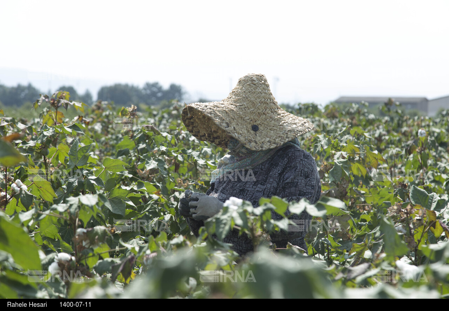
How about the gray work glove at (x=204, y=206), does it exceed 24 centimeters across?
No.
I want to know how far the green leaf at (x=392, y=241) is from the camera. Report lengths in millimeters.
1303 millimeters.
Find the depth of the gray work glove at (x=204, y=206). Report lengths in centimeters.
175 centimeters.
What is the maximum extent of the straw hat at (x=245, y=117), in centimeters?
50 centimeters.
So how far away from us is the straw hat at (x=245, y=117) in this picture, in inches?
78 inches.
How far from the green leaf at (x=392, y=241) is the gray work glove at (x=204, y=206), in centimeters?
66 centimeters.
